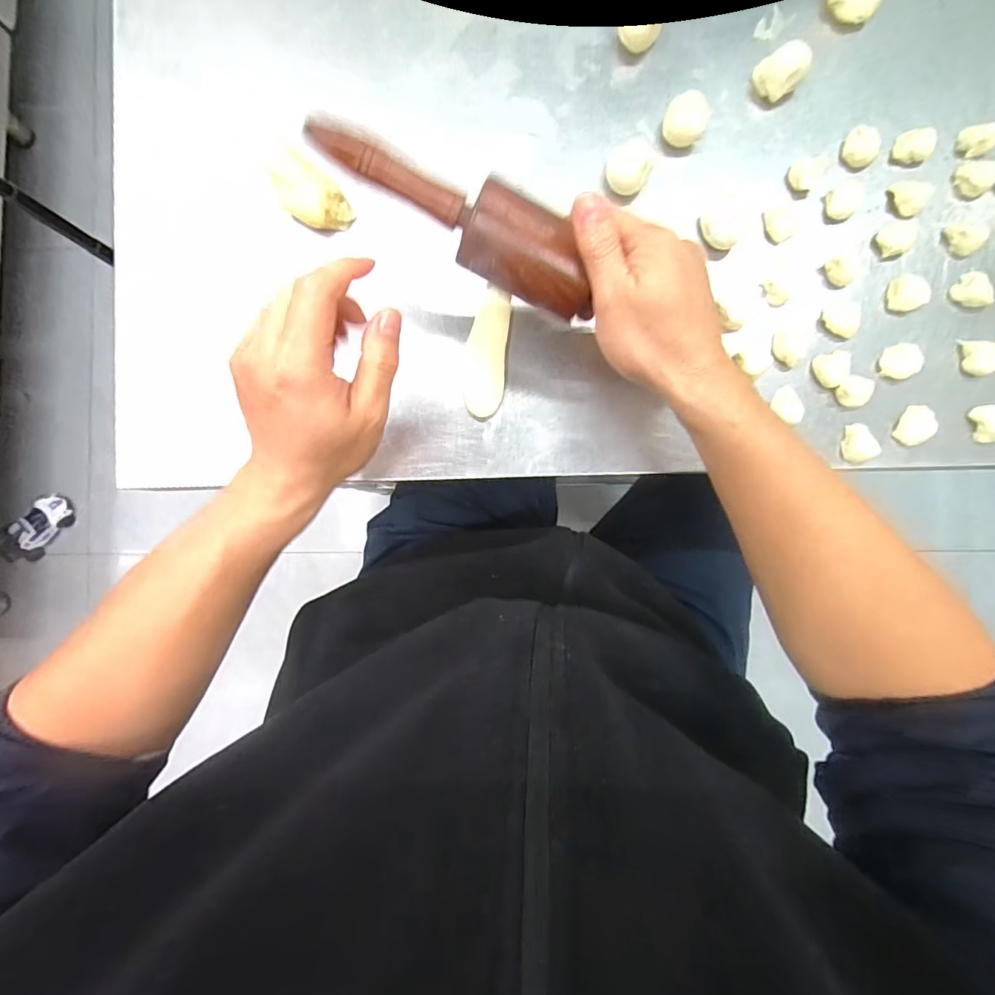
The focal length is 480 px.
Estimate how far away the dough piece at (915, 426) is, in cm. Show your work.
Endpoints: (893, 428), (938, 428)
Actual size ≈ 3.7 cm
Size in pixels = 938 - 893 = 45 px
Distance = focal length * actual size / size in pixels = 480 * 3.7 / 45 = 39.5 cm
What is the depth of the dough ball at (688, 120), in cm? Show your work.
Endpoints: (686, 91), (686, 150)
Actual size ≈ 4.9 cm
Size in pixels = 150 - 91 = 59 px
Distance = focal length * actual size / size in pixels = 480 * 4.9 / 59 = 39.9 cm
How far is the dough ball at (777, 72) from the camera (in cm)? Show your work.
Endpoints: (753, 96), (811, 48)
Actual size ≈ 6.2 cm
Size in pixels = sqrt((811 - 753)^2 + (96 - 48)^2) = 75 px
Distance = focal length * actual size / size in pixels = 480 * 6.2 / 75 = 39.7 cm
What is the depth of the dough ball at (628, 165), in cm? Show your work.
Endpoints: (630, 139), (629, 198)
Actual size ≈ 4.9 cm
Size in pixels = sqrt((630 - 629)^2 + (198 - 139)^2) = 59 px
Distance = focal length * actual size / size in pixels = 480 * 4.9 / 59 = 39.9 cm
